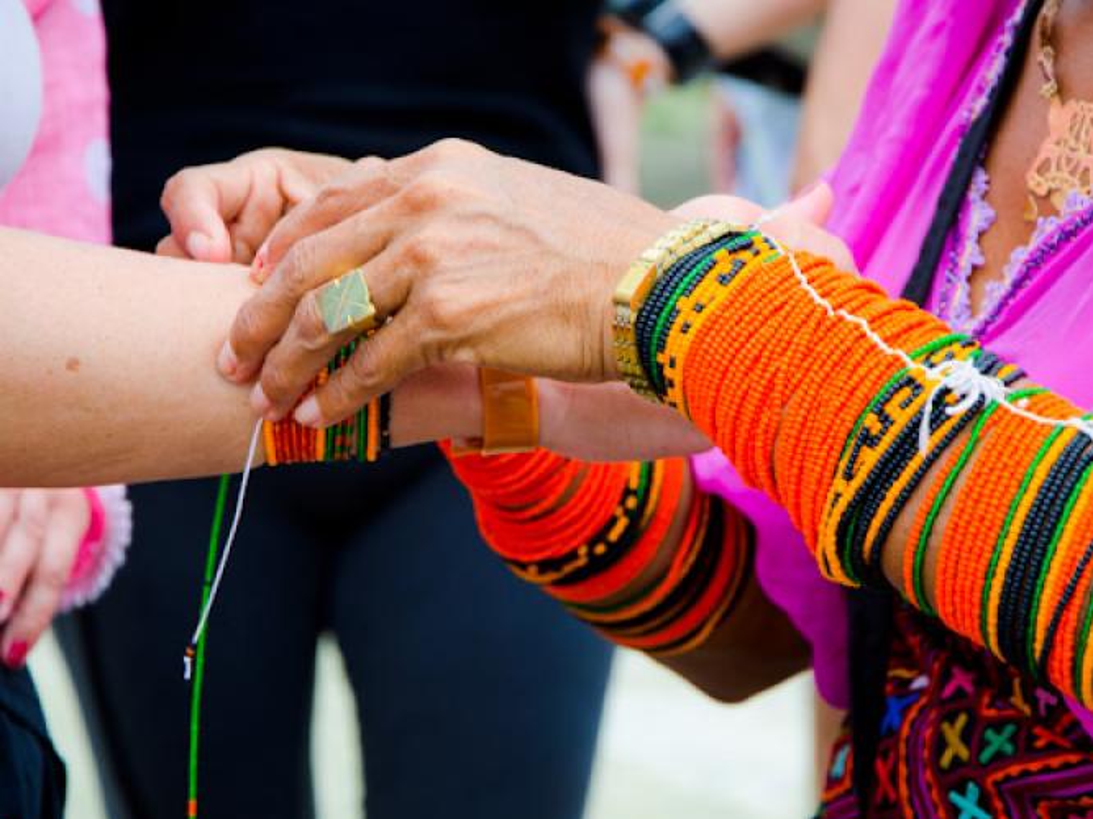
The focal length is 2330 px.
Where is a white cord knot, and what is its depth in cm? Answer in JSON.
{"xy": [960, 389], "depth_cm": 82.7}
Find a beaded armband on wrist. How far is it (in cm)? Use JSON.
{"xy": [901, 442], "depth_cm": 82.6}
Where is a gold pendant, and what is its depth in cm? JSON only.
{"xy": [1072, 150], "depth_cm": 100.4}
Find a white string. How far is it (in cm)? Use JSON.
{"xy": [972, 379], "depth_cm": 83.0}
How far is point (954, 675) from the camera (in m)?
1.001
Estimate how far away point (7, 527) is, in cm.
104.6
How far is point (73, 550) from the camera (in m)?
1.069
